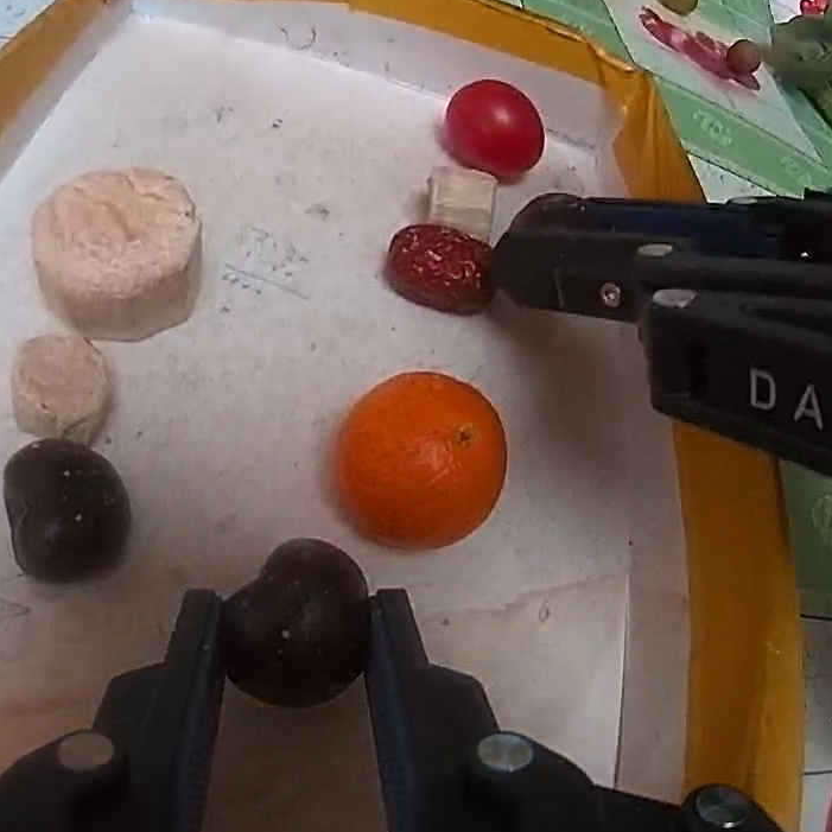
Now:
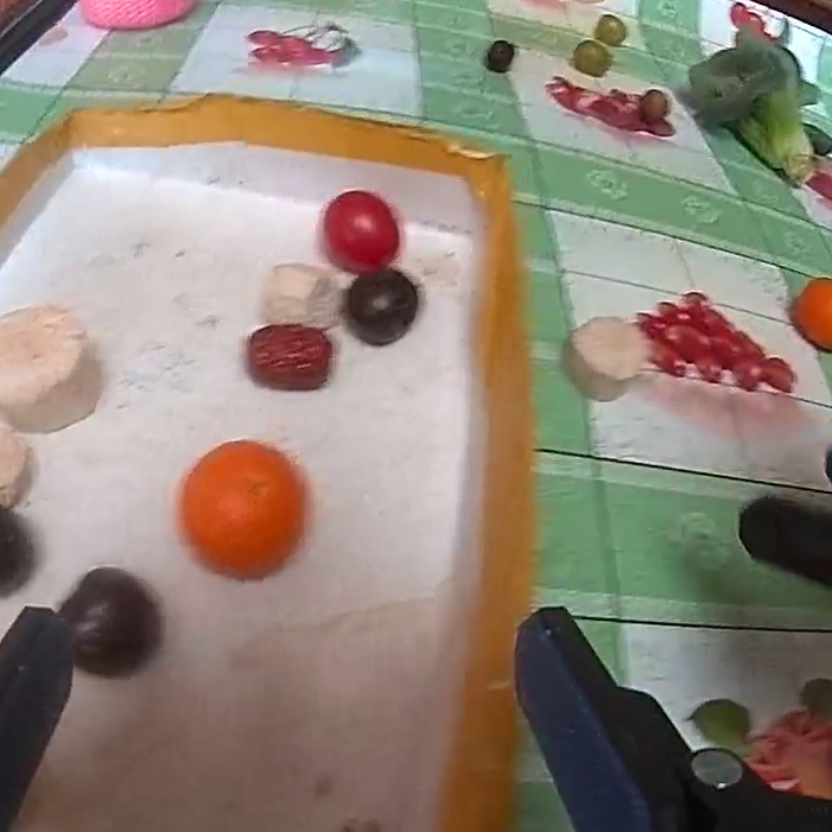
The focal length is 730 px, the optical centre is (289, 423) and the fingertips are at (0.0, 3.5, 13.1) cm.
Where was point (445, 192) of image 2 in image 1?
[579, 100]
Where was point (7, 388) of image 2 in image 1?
[88, 279]
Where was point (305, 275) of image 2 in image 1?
[451, 170]
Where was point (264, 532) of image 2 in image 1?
[471, 495]
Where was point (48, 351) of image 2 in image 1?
[149, 230]
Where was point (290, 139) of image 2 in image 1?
[406, 11]
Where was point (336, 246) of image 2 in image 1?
[466, 140]
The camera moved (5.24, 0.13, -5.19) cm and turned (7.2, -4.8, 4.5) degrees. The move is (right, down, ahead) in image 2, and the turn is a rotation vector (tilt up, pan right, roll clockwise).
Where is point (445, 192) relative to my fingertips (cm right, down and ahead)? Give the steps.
Same point in image 1: (579, 100)
Lens distortion: too large to triangulate
Depth ≈ 27.7 cm
Right of the camera ≈ 6.2 cm
Down from the camera ≈ -9.2 cm
From the fingertips = (right, down, depth) − fingertips = (6.2, -9.2, 27.7) − (0.0, 3.5, 13.1) = (6.2, -12.7, 14.6) cm
If I closed now, would that point be between the fingertips? no
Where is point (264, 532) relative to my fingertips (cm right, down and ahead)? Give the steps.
Same point in image 1: (471, 495)
Lens distortion: small
Corrected for the turn = (471, 495) rotated by (-7.2, 4.8, -4.5) degrees = (551, 575)
Parallax in x = 551 − 264 = 287 px
Pixels from centre = 551 − 289 = 262 px
Depth = (focal length × move right − pixels from centre × move ahead) / parallax = (730 × 5.24 − 262 × (-5.19)) / 287 = (3825.2 − (-1359.78)) / 287 = 5184.98 / 287 = 18.1 cm
Right of the camera = (x − centre x) × depth / focal length = (264 − 289) × 18.1 / 730 = -0.6 cm
Down from the camera = (y − centre y) × depth / focal length = (532 − 423) × 18.1 / 730 = 2.7 cm
From the fingertips = (right, down, depth) − fingertips = (-0.6, 2.7, 18.1) − (0.0, 3.5, 13.1) = (-0.6, -0.8, 5.0) cm
If I closed now, would that point be between the fingertips? no
